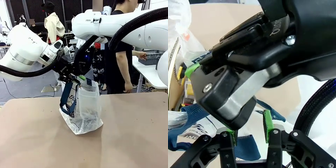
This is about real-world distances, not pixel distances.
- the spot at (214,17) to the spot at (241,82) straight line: 31.7 centimetres
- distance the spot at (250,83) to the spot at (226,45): 3.5 centimetres
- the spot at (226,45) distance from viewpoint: 7.9 centimetres
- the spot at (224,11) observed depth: 32.5 centimetres
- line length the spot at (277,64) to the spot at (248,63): 1.4 centimetres
